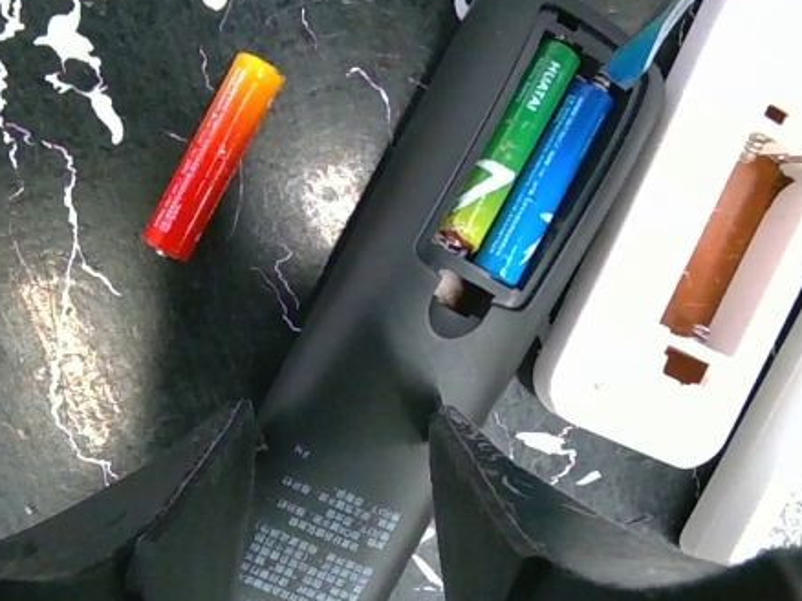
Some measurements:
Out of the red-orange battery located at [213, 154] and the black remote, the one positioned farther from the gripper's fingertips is the red-orange battery.
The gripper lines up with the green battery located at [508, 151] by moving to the right.
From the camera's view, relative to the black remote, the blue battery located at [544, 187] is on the right.
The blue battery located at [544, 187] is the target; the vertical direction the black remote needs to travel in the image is up.
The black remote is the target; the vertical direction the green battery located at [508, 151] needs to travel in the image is down.
